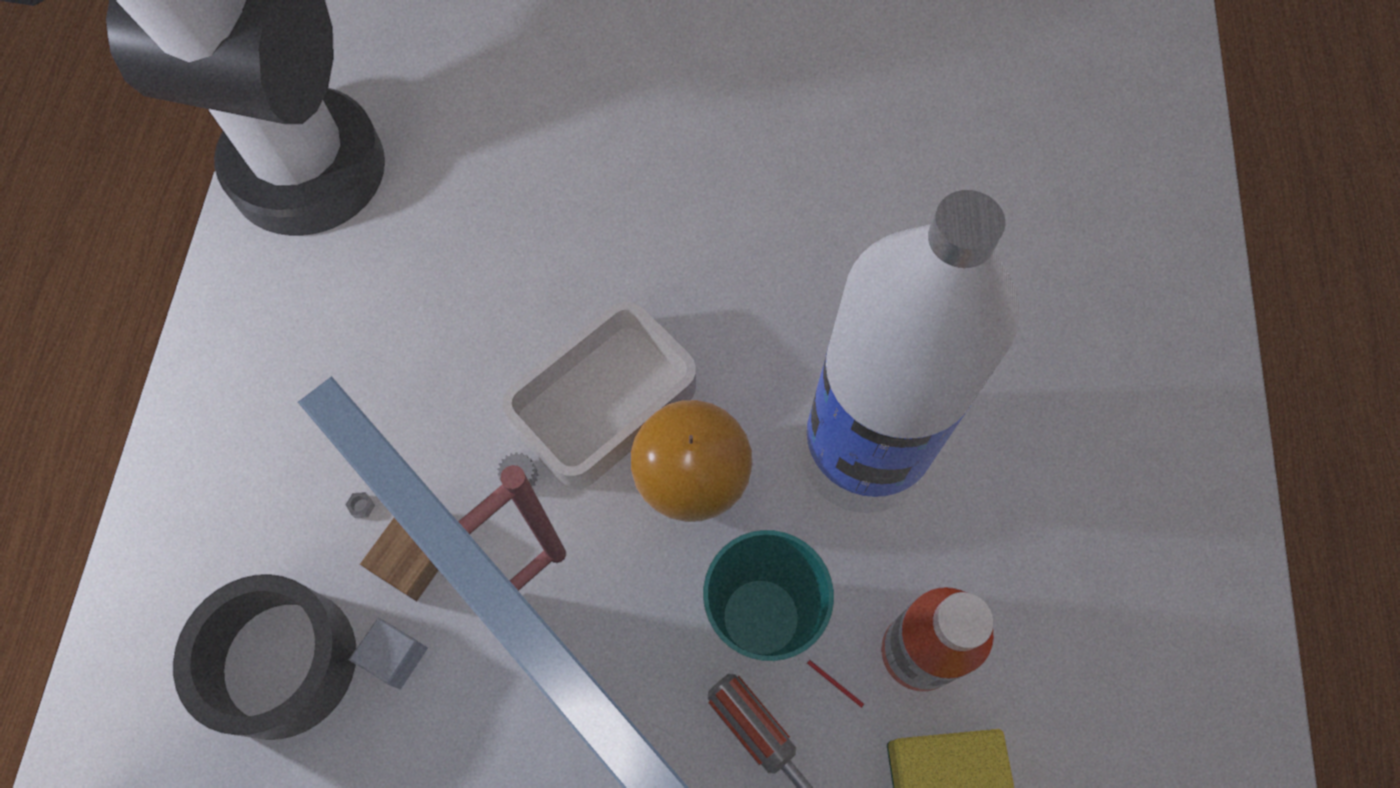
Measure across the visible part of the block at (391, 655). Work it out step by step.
True size ≈ 3.7 cm
Edges: (364, 638), (413, 669)
Apparent size = √((413 - 364)² + (669 - 638)²) = 58 px
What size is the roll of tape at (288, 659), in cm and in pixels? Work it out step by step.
True size ≈ 10.7 cm
Edges: (176, 643), (354, 669)
Apparent size = √((354 - 176)² + (669 - 643)²) = 180 px
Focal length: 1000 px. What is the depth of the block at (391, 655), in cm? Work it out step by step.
Depth = focal length · true size / apparent size = 1000 · 3.7 / 58 = 63.8 cm
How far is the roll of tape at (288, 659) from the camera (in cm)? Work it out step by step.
Depth = focal length · true size / apparent size = 1000 · 10.7 / 180 = 59.4 cm
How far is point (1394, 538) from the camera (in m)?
1.456
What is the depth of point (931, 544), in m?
0.693
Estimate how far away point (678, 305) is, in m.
0.764
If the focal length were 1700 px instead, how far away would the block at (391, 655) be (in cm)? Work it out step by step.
Depth = focal length · true size / apparent size = 1700 · 3.7 / 58 = 108.4 cm
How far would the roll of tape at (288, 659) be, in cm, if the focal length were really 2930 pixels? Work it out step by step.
Depth = focal length · true size / apparent size = 2930 · 10.7 / 180 = 174.2 cm
